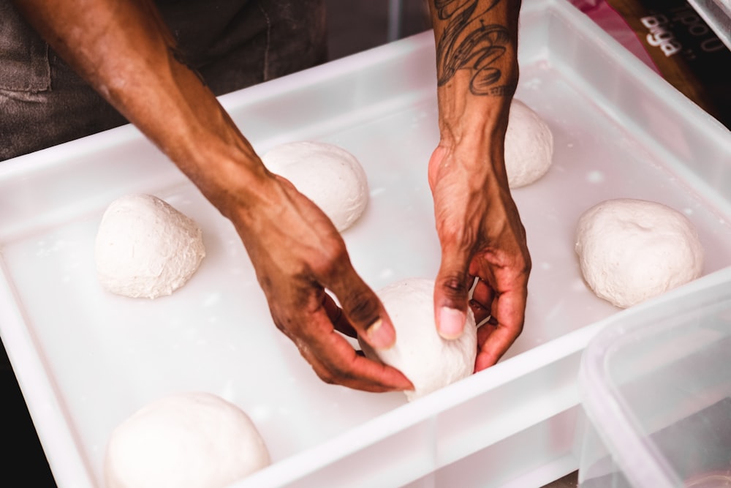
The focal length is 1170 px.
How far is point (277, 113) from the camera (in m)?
1.10
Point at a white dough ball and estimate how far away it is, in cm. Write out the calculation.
Location: (424, 339)
Edge pixels: (390, 284), (450, 383)
Apparent size = sqrt((450 - 390)^2 + (383 - 284)^2) = 116 px
Actual size: about 8.7 cm
Depth = focal length * actual size / apparent size = 1170 * 8.7 / 116 = 87.8 cm
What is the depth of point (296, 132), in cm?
111.7
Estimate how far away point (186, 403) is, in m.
0.86
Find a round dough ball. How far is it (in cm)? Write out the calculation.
Location: (636, 249)
Edge pixels: (576, 246), (702, 254)
Apparent size = sqrt((702 - 576)^2 + (254 - 246)^2) = 126 px
Actual size: about 10.4 cm
Depth = focal length * actual size / apparent size = 1170 * 10.4 / 126 = 96.6 cm
